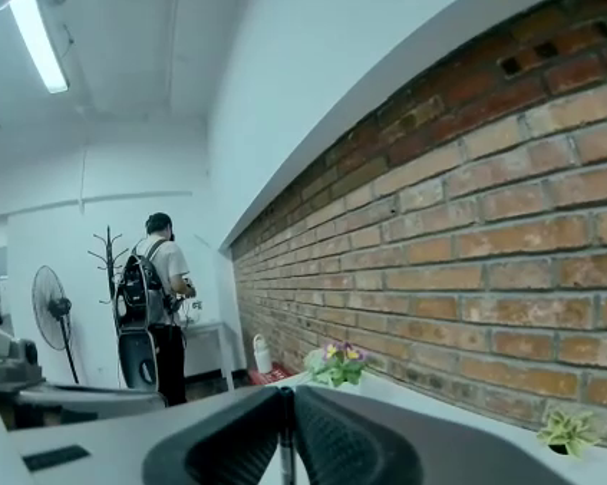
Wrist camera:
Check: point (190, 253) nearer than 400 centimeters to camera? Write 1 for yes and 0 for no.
1
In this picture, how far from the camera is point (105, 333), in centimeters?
149.7 centimeters
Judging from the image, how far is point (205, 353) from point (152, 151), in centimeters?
239.0 centimeters
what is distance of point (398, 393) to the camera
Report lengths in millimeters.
425 millimeters
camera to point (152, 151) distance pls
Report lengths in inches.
83.9 inches
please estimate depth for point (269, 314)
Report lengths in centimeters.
130.9 centimeters
